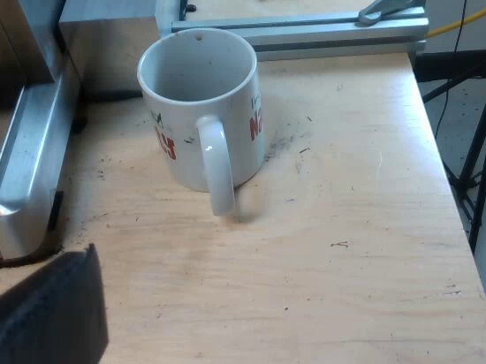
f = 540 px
Would you mind estimating how wide the mug near (199, 108) is, in mm?

79

How long do you think the mug near (199, 108) is, in mm?

124

Find the distance between the mug near (199, 108) and the camera. Use mm.

358

